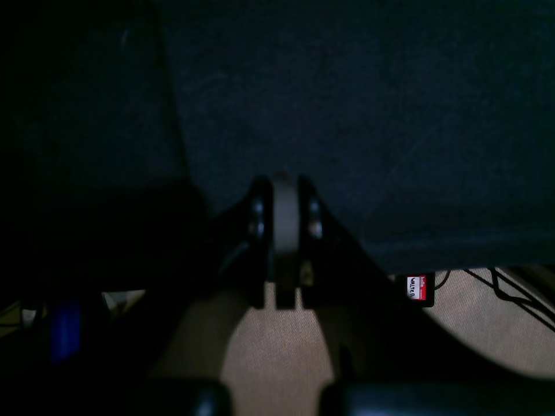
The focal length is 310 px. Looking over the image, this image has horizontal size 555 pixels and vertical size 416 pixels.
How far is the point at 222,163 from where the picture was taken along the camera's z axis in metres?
0.164

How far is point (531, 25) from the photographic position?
0.135 m

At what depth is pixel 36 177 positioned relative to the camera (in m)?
0.176

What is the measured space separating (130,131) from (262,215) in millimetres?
111

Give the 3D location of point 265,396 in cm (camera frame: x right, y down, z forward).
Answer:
(-4.0, 65.1, 107.7)

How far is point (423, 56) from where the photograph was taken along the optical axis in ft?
0.466

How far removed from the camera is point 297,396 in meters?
1.060

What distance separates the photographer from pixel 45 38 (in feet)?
0.509

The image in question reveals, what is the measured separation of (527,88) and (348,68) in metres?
0.082

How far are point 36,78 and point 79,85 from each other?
0.023 meters

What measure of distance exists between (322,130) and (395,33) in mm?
53

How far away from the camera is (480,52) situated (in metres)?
0.139

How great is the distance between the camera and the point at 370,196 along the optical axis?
16.2cm

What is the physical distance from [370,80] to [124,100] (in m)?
0.121

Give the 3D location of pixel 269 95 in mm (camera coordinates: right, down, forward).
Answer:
(-4, -55, 153)

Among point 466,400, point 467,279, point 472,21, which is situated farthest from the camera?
point 467,279

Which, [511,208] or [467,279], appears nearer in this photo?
[511,208]

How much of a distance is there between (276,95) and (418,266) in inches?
4.63

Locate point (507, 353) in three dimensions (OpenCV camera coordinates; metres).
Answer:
(0.739, 0.468, 0.990)

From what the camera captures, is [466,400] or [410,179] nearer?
[466,400]

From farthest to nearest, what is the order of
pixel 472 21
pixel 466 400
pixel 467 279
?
pixel 467 279, pixel 472 21, pixel 466 400

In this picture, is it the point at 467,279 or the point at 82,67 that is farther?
the point at 467,279

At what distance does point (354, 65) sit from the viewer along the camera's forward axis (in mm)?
145
